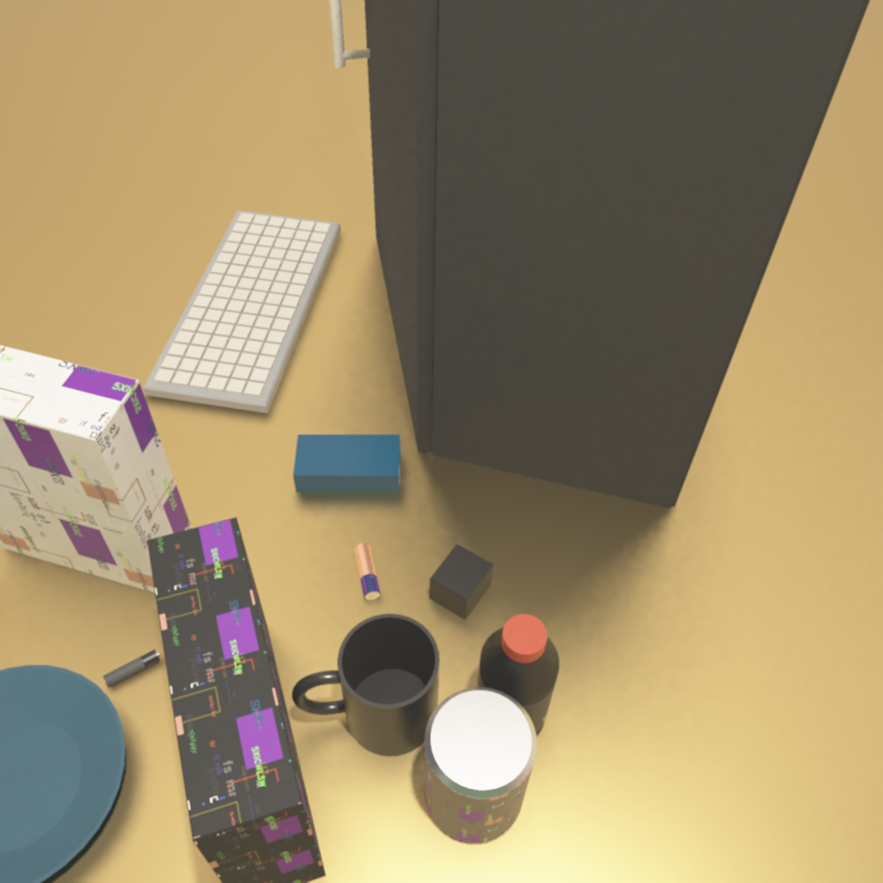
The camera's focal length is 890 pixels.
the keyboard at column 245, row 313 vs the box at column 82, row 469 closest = the box
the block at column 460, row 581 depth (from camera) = 74.3 cm
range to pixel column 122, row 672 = 71.3 cm
